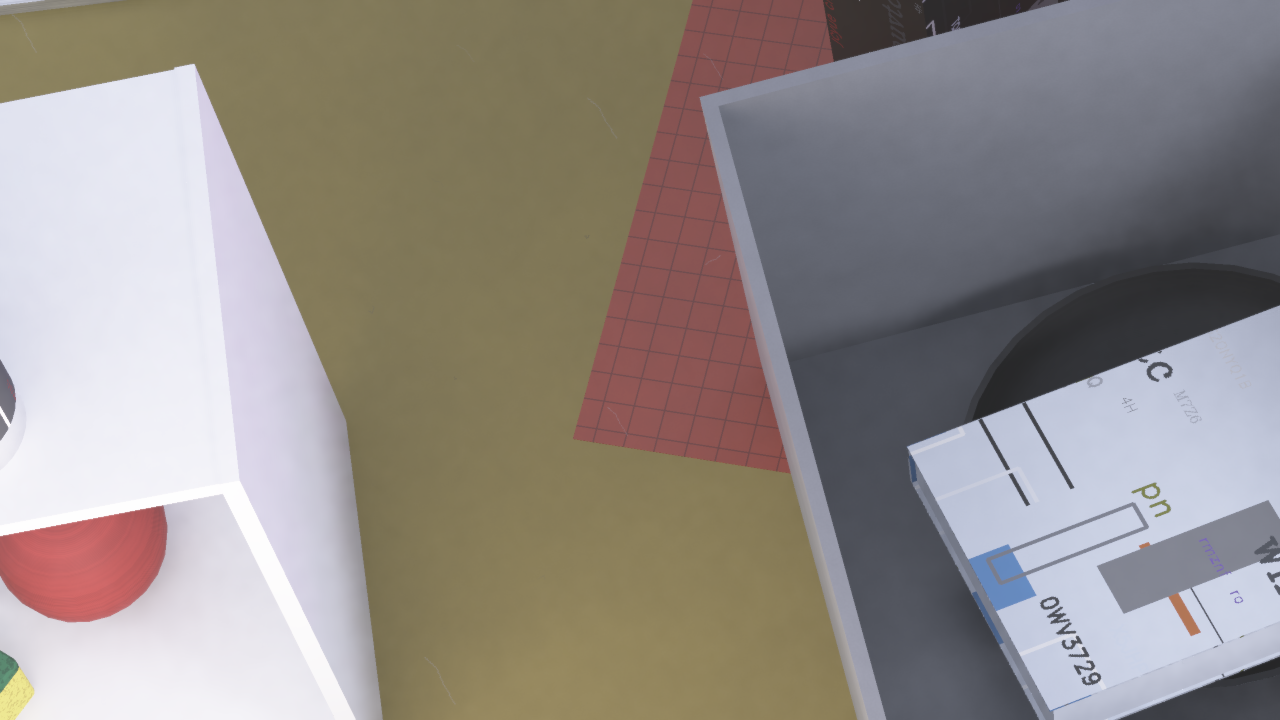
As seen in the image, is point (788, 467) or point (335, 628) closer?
point (335, 628)

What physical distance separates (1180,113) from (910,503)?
205 mm

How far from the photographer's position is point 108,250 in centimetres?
157.2

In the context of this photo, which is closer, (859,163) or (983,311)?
(859,163)

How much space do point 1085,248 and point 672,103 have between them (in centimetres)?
21.4

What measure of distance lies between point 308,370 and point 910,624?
27.2 cm

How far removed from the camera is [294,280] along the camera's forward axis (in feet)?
6.24

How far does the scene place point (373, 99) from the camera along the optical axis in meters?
1.94

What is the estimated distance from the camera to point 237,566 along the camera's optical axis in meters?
1.83

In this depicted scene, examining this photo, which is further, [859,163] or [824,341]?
[824,341]

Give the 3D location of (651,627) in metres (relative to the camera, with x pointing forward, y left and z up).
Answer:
(1.799, -0.005, -0.113)

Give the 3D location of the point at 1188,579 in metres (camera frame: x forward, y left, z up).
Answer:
(1.671, -0.215, -0.086)

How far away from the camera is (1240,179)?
70.64 inches

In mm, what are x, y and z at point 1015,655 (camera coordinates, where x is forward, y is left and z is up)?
(1677, -148, -116)

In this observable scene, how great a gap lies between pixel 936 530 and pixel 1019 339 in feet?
0.29

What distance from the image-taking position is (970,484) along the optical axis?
171.2 centimetres

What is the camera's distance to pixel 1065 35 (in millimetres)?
1667

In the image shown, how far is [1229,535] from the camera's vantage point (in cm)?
168.1

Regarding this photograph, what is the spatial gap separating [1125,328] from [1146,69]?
0.14m

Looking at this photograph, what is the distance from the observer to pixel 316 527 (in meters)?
1.70

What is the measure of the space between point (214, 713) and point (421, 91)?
12.45 inches
